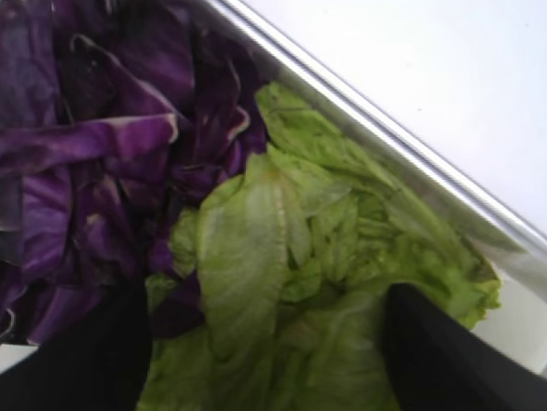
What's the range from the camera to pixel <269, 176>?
About 13.0cm
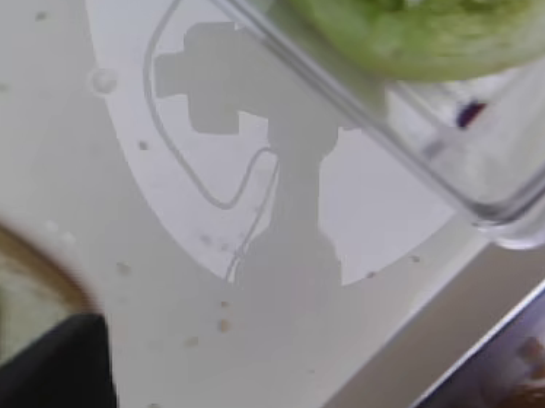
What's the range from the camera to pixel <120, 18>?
About 19.2cm
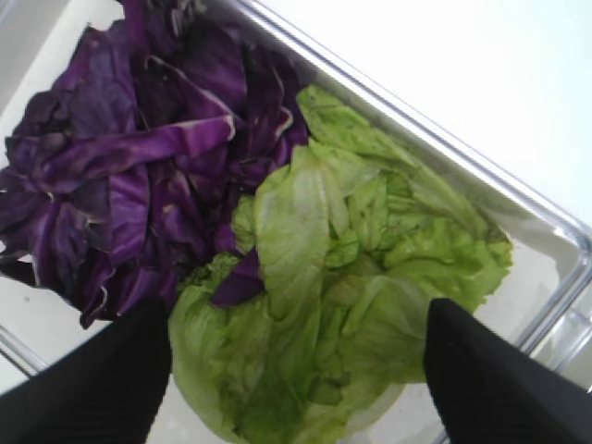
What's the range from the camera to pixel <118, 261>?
About 17.0cm
